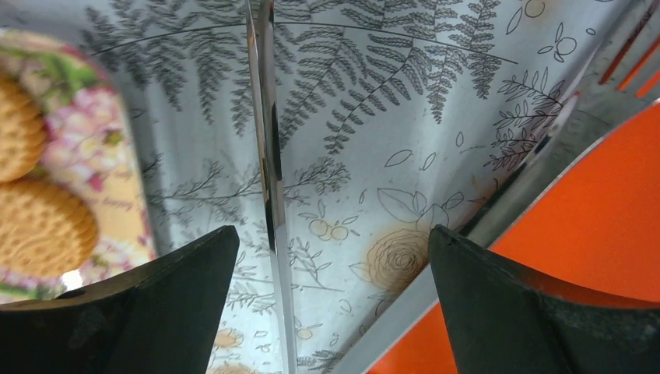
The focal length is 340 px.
Prompt: How much more forward travel do the fingers need to be level with the floral tray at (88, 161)?
Response: 0.016 m

Prompt: Tell me how far the end effector's fingertips are from the round tan cookie at (49, 230).
A: 0.214 m
B: 0.040 m
C: 0.070 m
D: 0.122 m
Response: D: 0.122 m

Prompt: What lateral correction lines the TCP up with the floral tray?
A: left 0.101 m
B: right 0.101 m
Response: A: left 0.101 m

